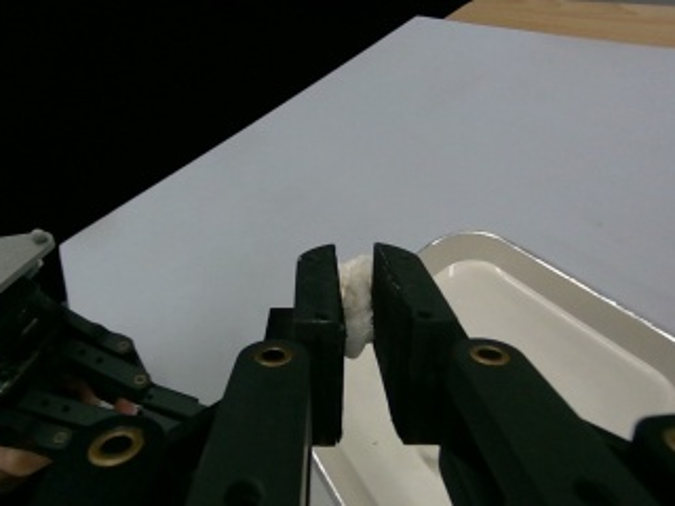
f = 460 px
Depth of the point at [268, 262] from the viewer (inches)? Approx. 13.7 inches.
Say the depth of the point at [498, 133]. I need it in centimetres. Approx. 35.6 centimetres.
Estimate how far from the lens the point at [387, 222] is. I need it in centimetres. Approx. 33.2 centimetres.
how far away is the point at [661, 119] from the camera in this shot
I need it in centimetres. Approx. 30.5 centimetres.
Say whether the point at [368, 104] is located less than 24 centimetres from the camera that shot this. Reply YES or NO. NO.
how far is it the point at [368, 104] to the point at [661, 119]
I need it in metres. Approx. 0.249 metres.
